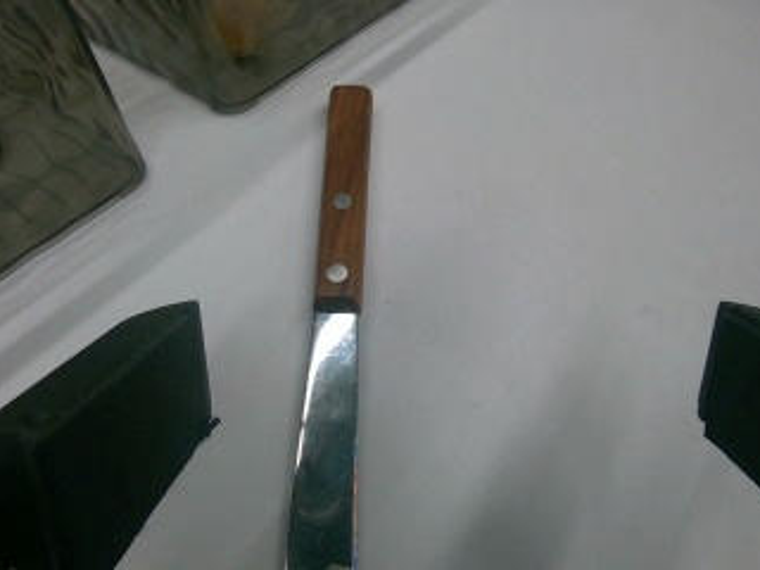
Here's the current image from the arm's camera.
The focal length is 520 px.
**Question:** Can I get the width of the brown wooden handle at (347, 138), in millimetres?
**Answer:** 13 mm.

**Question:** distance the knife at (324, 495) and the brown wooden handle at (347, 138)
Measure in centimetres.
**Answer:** 11.5 cm.

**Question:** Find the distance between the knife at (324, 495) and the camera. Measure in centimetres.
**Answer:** 11.7 cm.

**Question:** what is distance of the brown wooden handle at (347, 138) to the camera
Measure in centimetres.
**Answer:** 17.7 cm.

